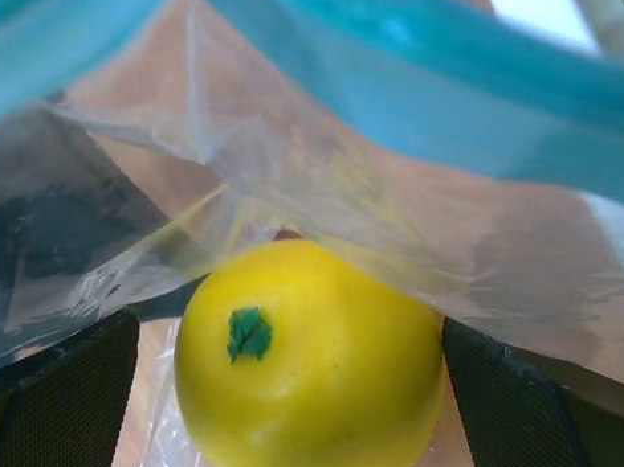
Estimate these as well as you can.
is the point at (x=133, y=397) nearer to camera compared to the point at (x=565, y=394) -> No
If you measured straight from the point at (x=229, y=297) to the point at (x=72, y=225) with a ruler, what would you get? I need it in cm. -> 6.2
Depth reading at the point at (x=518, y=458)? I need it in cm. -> 10.1
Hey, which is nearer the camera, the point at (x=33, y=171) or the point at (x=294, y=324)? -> point at (x=294, y=324)
